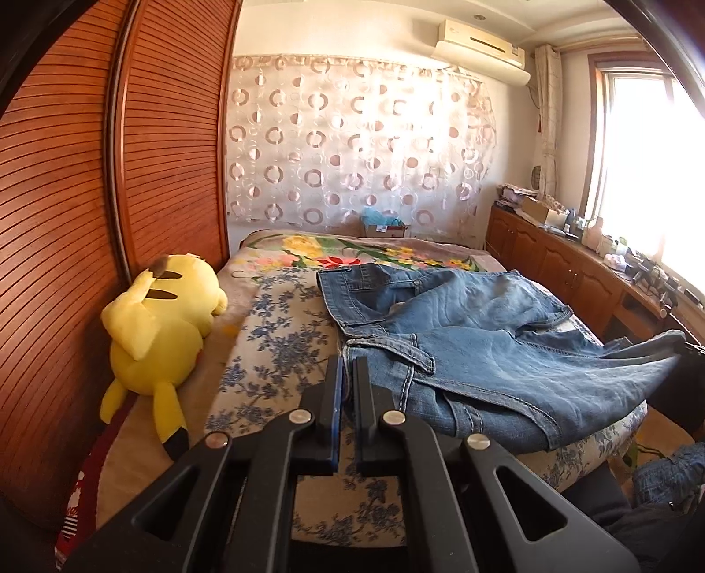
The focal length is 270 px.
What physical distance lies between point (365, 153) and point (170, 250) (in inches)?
65.59

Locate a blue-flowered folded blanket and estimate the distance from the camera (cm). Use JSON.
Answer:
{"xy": [282, 340], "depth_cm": 35.5}

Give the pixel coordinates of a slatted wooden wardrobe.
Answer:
[88,199]

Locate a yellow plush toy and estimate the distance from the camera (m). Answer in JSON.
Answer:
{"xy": [163, 326], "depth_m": 0.472}

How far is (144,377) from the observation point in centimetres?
41.2

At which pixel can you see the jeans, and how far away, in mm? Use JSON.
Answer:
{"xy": [498, 353], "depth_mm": 305}

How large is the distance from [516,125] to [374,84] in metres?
1.344

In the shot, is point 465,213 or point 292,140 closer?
point 292,140

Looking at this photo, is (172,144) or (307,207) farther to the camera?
(307,207)

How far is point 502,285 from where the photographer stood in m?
0.490

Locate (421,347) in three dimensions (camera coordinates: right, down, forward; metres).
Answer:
(0.081, 0.062, 0.293)

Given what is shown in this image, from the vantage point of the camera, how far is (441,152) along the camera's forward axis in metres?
1.900

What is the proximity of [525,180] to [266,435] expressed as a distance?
2.830m

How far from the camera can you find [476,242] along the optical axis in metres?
2.310

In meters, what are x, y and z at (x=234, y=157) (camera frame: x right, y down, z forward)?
(-0.929, -1.091, 1.848)

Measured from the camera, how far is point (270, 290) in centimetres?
46.5

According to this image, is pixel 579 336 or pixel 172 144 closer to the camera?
pixel 579 336

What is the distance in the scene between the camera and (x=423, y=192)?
2.090 metres

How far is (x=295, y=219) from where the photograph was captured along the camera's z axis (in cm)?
214.8

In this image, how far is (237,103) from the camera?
1.619 metres

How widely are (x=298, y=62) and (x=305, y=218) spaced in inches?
52.72
